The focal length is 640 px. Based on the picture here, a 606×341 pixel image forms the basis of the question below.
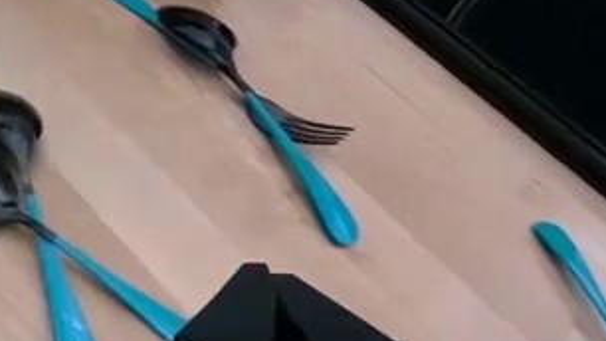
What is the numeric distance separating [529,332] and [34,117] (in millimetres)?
288

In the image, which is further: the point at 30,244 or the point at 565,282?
the point at 565,282

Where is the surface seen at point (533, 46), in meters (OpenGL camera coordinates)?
(0.487, 0.266, -1.462)

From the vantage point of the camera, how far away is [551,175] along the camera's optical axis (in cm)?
46.7

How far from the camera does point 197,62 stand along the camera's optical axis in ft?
1.317

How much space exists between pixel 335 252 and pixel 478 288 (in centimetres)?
8.6

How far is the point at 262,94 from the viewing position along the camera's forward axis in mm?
405

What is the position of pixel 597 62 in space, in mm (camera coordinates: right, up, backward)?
(604, 225, -1433)

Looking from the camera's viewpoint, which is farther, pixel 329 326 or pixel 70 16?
pixel 70 16

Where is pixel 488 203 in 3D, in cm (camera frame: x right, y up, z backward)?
(11.4, -2.1, -42.3)

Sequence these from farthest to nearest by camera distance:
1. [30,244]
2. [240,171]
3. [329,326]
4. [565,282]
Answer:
1. [565,282]
2. [240,171]
3. [30,244]
4. [329,326]

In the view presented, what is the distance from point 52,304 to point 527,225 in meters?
0.294

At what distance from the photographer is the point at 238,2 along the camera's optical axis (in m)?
0.457

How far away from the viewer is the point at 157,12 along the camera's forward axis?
40.9cm

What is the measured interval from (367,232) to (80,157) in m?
0.163

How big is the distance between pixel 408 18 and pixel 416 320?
254mm

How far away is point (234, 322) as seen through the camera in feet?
0.260

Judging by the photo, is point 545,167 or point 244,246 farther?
point 545,167

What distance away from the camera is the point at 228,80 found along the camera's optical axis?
15.82 inches

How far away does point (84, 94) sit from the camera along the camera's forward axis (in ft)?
1.144

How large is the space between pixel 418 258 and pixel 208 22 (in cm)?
19.3

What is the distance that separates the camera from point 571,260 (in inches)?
16.13

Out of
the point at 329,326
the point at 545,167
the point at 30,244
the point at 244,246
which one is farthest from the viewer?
the point at 545,167
